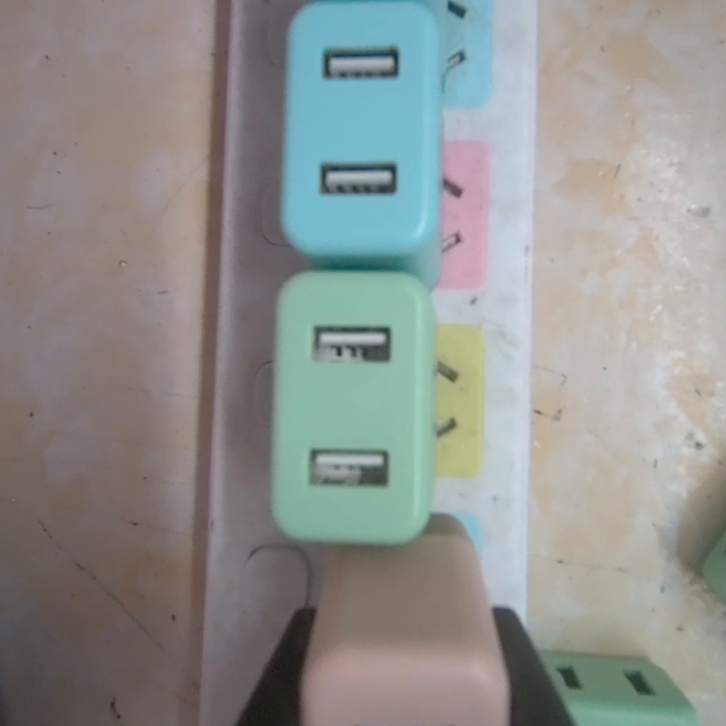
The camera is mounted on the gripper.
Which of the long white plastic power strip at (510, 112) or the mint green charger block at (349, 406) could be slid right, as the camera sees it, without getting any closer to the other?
The long white plastic power strip
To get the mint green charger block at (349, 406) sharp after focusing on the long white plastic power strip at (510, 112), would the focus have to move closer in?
Yes
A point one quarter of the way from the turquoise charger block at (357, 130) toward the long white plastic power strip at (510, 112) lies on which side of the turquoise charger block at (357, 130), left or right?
Right
